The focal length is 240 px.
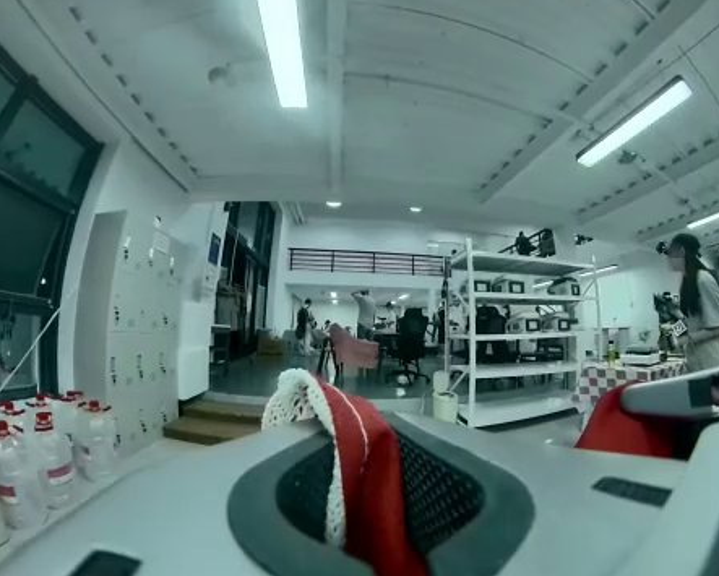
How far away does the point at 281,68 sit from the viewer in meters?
1.165

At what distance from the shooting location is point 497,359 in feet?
9.570

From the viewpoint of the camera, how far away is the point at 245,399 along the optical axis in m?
2.523

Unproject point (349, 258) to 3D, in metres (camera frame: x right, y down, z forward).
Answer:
(-0.229, -0.682, 5.725)

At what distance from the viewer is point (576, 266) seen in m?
2.525

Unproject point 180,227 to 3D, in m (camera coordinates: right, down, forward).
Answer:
(-2.244, -0.757, 2.713)

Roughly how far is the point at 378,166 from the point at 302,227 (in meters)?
3.390

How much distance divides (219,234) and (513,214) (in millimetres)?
4500

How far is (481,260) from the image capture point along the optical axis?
251.7 centimetres

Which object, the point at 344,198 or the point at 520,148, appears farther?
the point at 344,198

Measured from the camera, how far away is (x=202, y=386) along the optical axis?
2449 millimetres

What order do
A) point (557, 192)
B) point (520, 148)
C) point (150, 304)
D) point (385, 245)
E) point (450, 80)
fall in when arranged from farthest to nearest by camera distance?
point (385, 245), point (557, 192), point (520, 148), point (150, 304), point (450, 80)

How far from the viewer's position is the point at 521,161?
2.191 meters

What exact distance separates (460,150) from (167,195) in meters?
3.299

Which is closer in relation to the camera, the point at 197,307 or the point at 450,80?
the point at 450,80

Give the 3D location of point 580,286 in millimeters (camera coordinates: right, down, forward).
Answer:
(2894, -30, 2580)

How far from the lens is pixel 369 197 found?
2.964 meters

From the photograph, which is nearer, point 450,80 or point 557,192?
point 450,80

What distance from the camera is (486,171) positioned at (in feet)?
8.598

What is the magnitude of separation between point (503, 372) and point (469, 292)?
91.2 cm

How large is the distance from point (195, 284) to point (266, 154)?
200.3 centimetres

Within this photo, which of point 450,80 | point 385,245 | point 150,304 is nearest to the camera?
point 450,80

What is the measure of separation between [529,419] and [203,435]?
345.6cm
